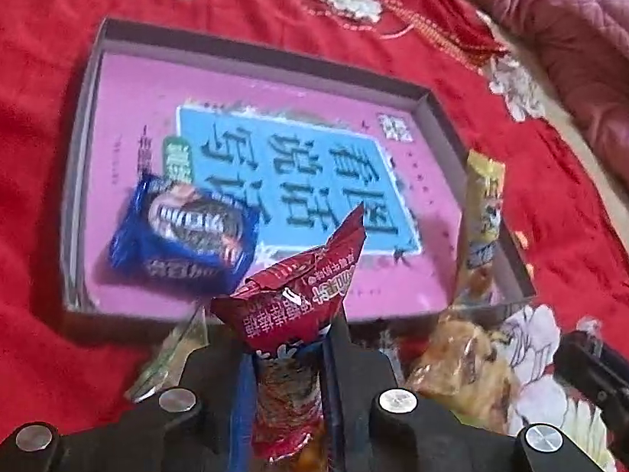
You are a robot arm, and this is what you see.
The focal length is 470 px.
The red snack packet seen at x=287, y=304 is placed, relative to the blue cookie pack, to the right in this shot.
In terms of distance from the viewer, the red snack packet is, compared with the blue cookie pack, closer.
